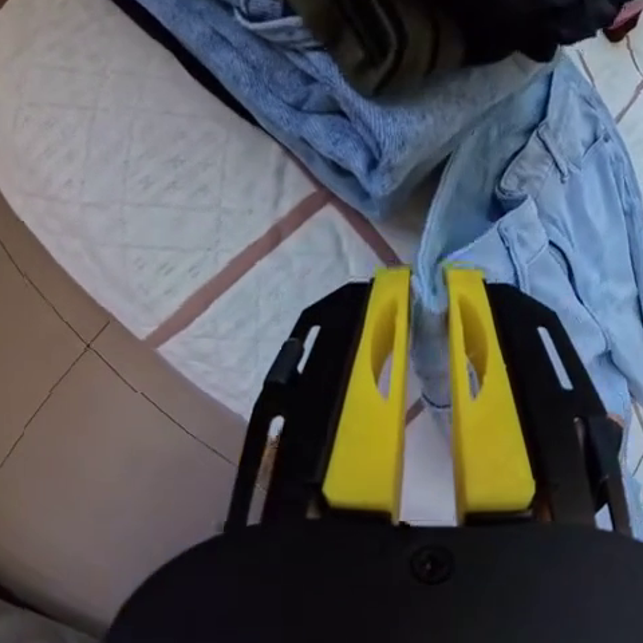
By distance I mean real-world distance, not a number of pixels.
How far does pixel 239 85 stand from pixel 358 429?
0.165 metres

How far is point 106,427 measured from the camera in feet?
2.601

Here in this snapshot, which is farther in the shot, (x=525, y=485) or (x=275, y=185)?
(x=275, y=185)

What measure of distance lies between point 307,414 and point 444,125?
135 millimetres

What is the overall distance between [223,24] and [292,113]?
2.25 inches

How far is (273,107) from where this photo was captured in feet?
0.533

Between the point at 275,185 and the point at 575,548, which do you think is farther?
the point at 275,185

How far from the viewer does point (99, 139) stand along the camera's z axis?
21.1cm

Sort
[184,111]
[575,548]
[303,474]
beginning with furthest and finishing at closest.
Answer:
[184,111] > [303,474] > [575,548]

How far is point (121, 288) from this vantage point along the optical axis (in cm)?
24.8

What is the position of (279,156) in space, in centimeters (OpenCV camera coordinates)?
(-3.3, -11.2, 24.6)

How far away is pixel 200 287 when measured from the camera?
25.3 centimetres

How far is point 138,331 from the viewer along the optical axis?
0.269 m

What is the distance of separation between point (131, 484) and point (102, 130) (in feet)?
2.838

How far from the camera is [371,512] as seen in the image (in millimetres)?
65

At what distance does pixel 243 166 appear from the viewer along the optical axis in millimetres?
241

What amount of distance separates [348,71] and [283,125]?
0.161ft

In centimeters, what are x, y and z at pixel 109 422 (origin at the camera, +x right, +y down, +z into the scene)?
(-48.8, 23.1, 79.3)

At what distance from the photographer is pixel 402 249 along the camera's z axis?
27.5 cm

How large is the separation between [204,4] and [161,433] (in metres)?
0.860

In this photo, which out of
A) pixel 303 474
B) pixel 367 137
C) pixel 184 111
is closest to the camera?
pixel 303 474

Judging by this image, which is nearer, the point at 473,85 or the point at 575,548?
the point at 575,548

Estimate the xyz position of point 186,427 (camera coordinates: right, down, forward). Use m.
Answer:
(-0.317, 0.245, 0.849)
